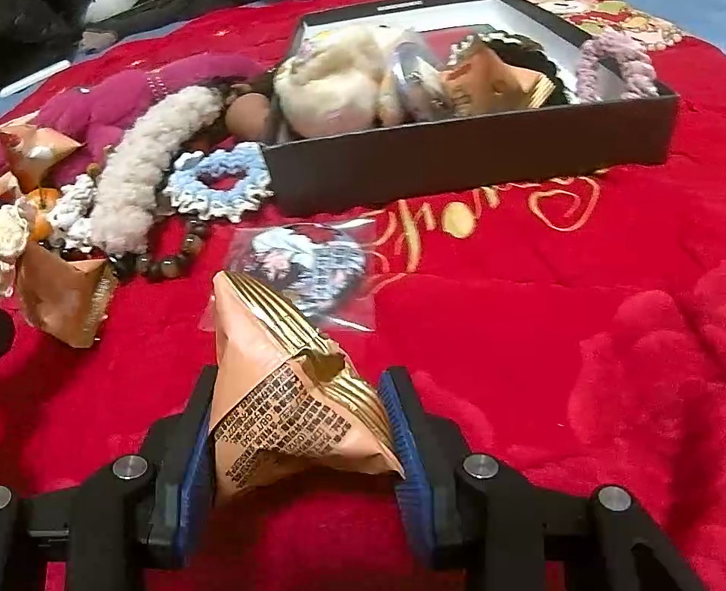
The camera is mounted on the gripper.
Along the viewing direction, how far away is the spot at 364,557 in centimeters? 10.8 cm.
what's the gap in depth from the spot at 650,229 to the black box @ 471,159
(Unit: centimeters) 3.1 cm.
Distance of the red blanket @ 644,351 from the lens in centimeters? 13.3 cm.
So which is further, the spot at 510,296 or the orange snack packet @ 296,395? The spot at 510,296.
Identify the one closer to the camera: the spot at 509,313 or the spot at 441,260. The spot at 509,313.
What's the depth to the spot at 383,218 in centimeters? 21.1 cm.
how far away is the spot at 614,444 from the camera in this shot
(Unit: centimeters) 11.6 cm.
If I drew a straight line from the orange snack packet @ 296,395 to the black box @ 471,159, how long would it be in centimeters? 15.2 cm.
